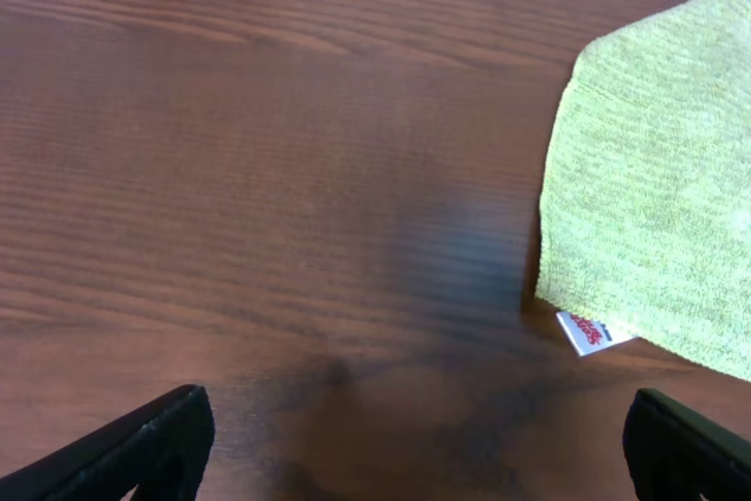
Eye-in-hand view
Tell me whether the jaws would still fall short of the cloth near (700,192) once pushed 7 centimeters along their axis.
Yes.
If the gripper were to line up with the tag near (588,334), would it shift left or right?
right
Along the gripper's forward direction, how far do the fingertips have left to the tag near (588,334) in cm? Number only.
9.1
